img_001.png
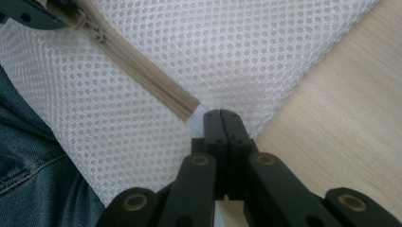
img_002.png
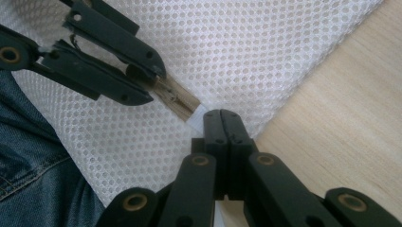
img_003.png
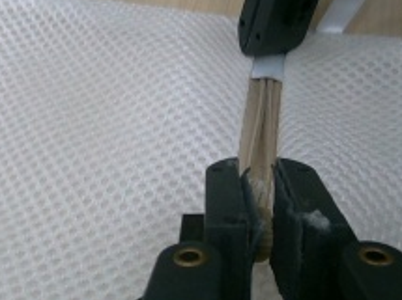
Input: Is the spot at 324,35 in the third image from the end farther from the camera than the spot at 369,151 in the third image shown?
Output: Nope
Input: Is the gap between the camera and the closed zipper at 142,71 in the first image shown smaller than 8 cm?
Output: Nope
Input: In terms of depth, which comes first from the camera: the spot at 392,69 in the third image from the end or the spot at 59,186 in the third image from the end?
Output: The spot at 392,69 in the third image from the end
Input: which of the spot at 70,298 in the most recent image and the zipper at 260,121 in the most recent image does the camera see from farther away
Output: The zipper at 260,121 in the most recent image
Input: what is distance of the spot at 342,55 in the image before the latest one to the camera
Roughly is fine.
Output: 11 cm
